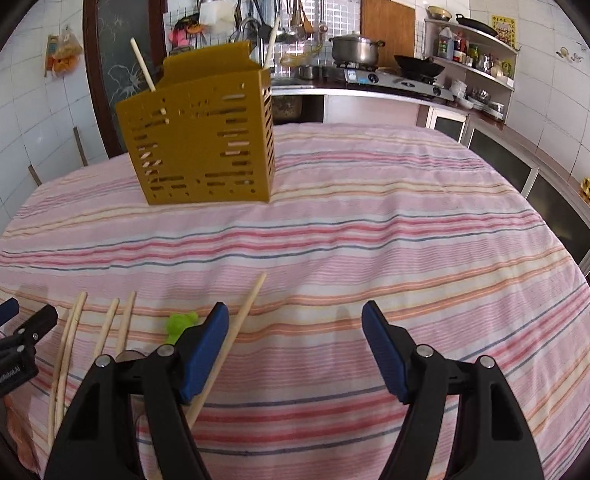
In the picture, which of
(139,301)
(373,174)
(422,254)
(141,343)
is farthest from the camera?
(373,174)

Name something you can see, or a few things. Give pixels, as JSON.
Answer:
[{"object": "green handle", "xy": [181, 325]}, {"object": "chopsticks", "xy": [68, 353]}]

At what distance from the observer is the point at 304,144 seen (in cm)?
32.1

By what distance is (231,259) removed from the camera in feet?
0.57

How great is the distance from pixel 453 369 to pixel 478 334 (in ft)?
0.29

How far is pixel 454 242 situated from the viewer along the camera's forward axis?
0.18m

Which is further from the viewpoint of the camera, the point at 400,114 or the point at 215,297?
the point at 400,114

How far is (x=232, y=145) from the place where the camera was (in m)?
0.20

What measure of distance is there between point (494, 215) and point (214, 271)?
1.020ft

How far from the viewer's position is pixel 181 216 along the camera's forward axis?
0.21 m

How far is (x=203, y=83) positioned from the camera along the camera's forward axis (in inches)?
5.98

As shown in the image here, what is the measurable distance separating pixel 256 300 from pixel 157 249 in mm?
105

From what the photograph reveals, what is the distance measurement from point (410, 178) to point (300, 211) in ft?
0.51

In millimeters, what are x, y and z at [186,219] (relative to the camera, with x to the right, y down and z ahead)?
(-104, -19, 209)

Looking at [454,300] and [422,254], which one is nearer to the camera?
[454,300]

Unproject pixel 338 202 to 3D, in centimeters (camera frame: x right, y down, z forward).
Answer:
(4.2, -3.6, 22.4)

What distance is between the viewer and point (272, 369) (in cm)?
11.7

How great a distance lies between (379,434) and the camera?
87mm
